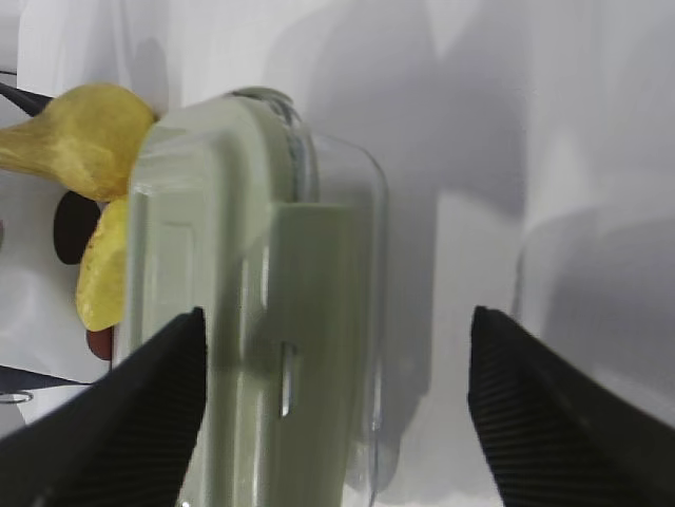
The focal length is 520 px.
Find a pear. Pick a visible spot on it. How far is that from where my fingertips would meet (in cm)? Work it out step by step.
Where the fingertips would meet: at (335, 342), depth ~ 12.1 cm
Pear: at (82, 143), depth ~ 31.3 cm
Forward = object depth - fingertip depth = 31.3 - 12.1 = 19.2 cm
Right of the fingertips ~ -15.3 cm
Down from the fingertips ~ -8.0 cm
Distance = sqrt(forward**2 + right**2 + down**2) = sqrt(19.2**2 + (-15.3)**2 + (-8.0)**2) = 25.8 cm
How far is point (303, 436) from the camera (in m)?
0.131
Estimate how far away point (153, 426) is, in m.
0.090
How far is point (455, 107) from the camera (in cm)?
15.3
